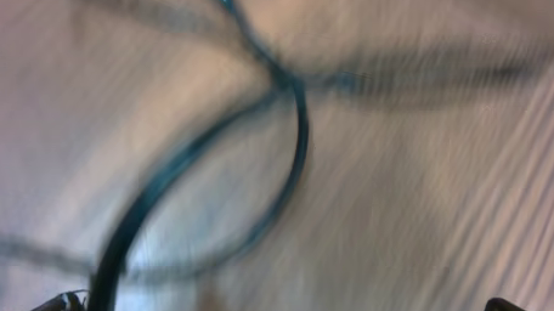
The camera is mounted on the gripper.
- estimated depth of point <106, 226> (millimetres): 184
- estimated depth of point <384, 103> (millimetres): 207
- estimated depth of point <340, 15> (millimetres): 219
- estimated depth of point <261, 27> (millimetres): 215
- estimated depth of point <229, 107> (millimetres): 202
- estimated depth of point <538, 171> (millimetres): 201
